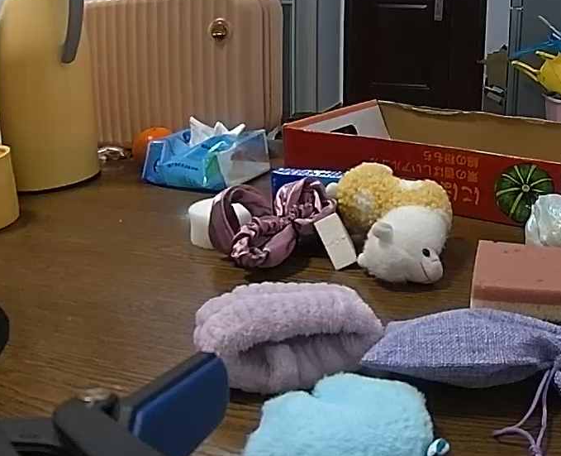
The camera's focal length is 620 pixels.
the spot at pixel column 529, row 31 camera depth = 2929 mm
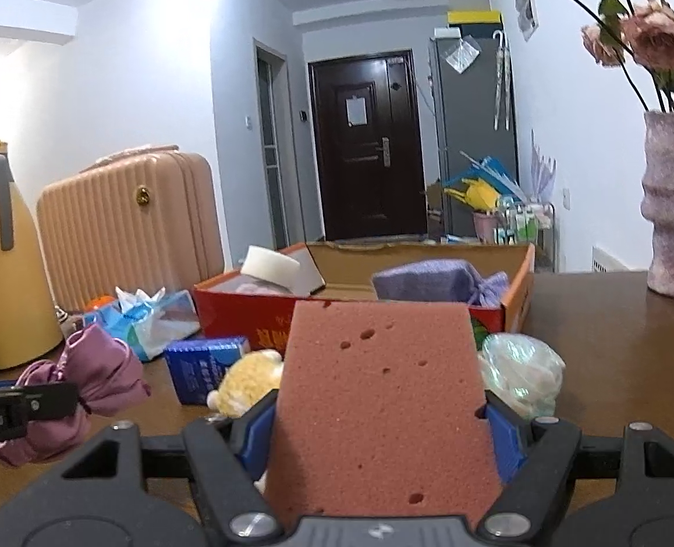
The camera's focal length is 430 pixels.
the spot at pixel column 320, row 83 camera depth = 4627 mm
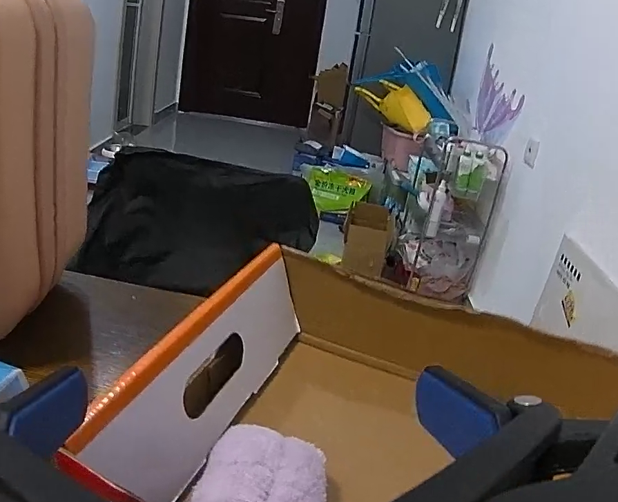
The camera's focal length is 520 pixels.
the spot at pixel column 301, row 466 camera depth = 198 mm
